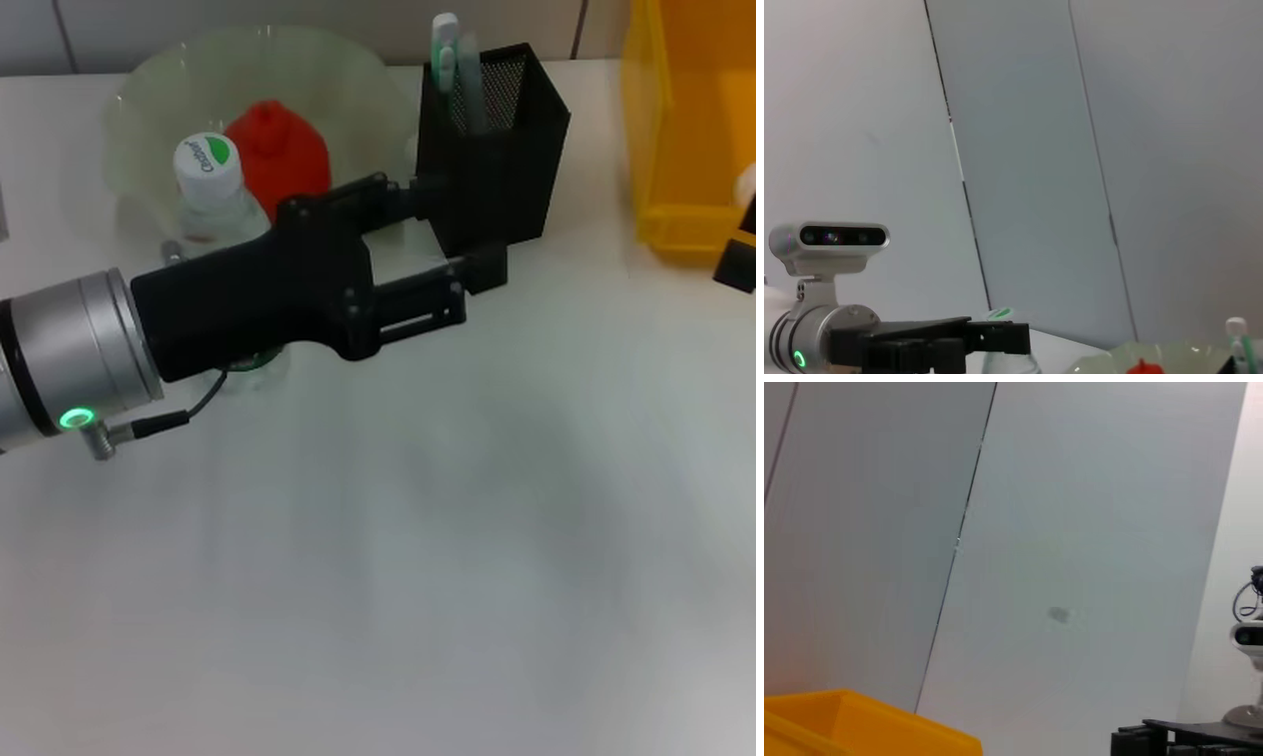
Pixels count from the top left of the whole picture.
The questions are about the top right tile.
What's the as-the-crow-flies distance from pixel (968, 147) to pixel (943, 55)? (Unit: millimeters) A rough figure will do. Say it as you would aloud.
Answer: two hundred five millimetres
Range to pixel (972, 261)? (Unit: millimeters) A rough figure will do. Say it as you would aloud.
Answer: one thousand twenty-eight millimetres
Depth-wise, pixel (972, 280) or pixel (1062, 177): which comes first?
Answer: pixel (1062, 177)
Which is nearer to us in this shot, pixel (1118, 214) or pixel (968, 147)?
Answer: pixel (1118, 214)
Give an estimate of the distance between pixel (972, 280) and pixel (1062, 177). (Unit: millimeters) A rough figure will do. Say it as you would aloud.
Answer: three hundred seventy-three millimetres
